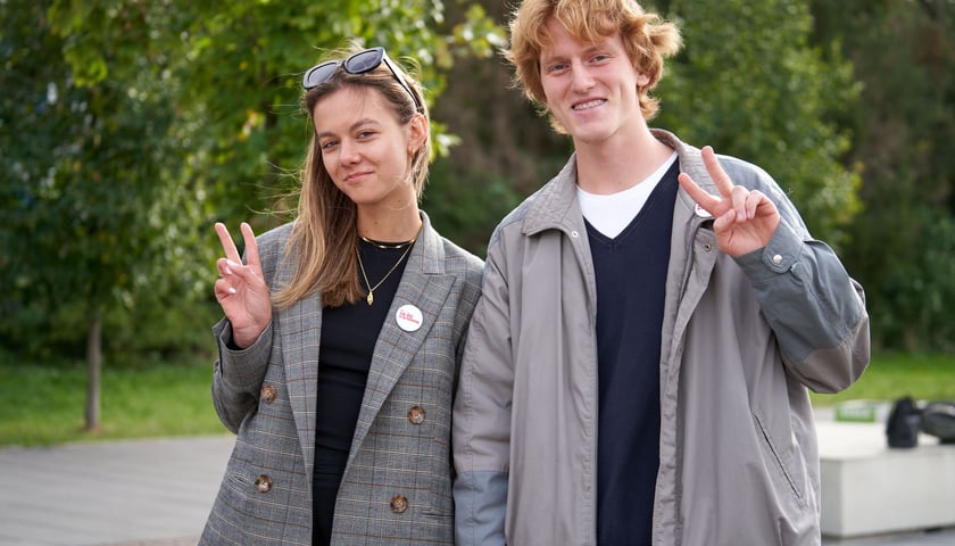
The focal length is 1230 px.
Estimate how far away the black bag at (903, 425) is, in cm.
740.2
